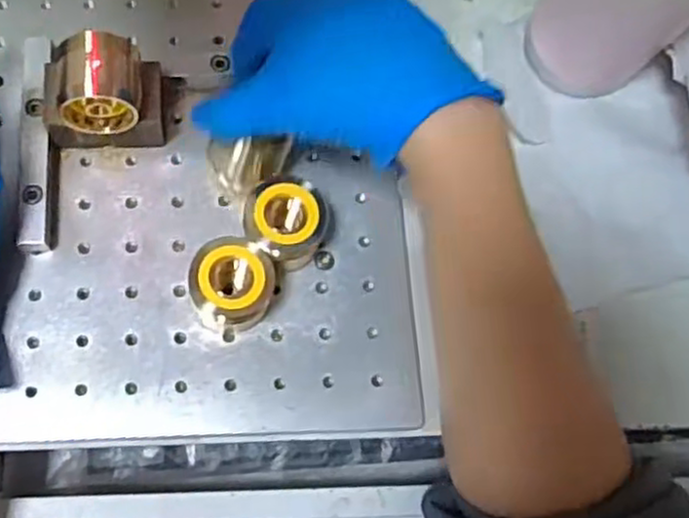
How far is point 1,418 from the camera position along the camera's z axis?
1.095ft

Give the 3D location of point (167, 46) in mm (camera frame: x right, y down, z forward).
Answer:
(-104, -123, 413)

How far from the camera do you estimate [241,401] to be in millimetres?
359

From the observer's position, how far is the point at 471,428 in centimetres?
33.9

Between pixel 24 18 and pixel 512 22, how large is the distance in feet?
0.941

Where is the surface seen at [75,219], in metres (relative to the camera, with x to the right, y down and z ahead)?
(-0.144, -0.021, 0.371)

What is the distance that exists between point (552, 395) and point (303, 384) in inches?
4.58

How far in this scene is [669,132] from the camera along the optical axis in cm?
43.7

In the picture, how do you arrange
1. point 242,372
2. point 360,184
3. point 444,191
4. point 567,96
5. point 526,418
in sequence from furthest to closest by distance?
point 567,96 > point 360,184 > point 242,372 > point 526,418 > point 444,191

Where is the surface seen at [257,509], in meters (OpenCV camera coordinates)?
(-0.047, 0.135, 0.381)

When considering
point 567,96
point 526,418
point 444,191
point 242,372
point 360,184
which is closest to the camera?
point 444,191

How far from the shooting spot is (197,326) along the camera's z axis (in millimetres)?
366

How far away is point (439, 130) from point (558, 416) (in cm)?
13.5

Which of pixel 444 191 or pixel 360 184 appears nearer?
pixel 444 191

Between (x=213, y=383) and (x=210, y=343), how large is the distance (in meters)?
0.020

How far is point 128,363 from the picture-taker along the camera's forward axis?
35.4 cm

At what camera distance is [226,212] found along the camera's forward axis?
1.268 feet

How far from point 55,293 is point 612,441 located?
10.81 inches

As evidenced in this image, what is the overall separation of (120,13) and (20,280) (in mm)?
169

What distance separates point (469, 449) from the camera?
13.45 inches

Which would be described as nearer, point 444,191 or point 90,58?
point 444,191

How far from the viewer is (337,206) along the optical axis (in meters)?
0.400
